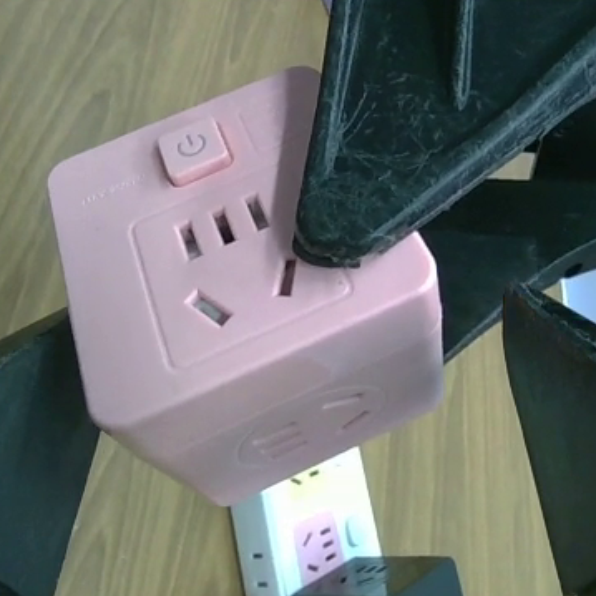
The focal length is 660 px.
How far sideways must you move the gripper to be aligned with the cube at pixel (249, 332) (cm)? Best guess: 0.8 cm left.
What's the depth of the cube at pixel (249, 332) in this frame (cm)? It's about 10.1 cm away.
